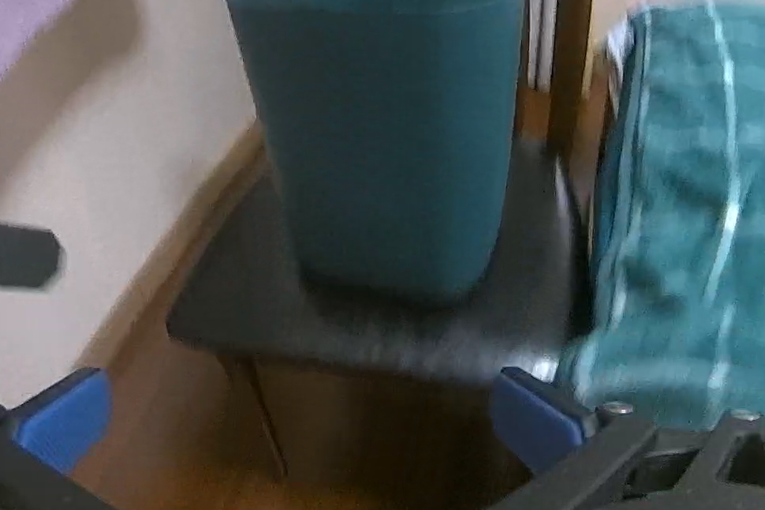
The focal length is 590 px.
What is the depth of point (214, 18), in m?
1.288
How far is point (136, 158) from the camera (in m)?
1.120
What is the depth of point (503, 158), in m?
0.448
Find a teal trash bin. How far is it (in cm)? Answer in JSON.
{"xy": [379, 42], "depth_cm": 36.1}
